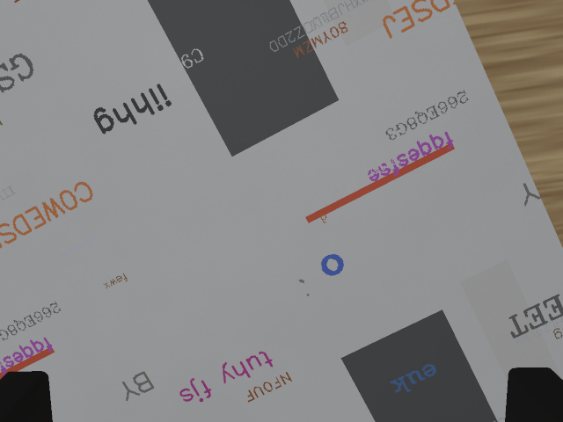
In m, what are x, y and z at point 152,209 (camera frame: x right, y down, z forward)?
(-0.040, 0.000, 0.173)

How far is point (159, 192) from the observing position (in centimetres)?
17.2

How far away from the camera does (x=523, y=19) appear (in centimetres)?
16.4

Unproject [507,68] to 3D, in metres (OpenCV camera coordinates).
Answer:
(0.066, -0.042, 0.166)

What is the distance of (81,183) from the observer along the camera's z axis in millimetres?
171

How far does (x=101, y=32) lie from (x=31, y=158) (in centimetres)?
4.4

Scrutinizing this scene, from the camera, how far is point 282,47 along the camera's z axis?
0.164 meters

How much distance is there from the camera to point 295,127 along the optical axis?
169 millimetres

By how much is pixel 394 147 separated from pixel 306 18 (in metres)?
0.046

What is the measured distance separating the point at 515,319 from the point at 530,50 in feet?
0.274

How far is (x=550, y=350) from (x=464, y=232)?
50 mm

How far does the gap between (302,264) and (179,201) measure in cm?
4.3

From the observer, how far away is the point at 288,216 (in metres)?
0.174

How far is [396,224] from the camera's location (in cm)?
17.5

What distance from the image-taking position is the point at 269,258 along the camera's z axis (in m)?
0.177

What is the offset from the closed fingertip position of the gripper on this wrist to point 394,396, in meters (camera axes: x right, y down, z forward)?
(0.038, 0.017, 0.056)

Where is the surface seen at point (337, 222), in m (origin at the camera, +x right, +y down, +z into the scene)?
(0.017, 0.004, 0.175)

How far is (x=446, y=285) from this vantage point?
0.588 ft

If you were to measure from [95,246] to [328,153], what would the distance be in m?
0.078
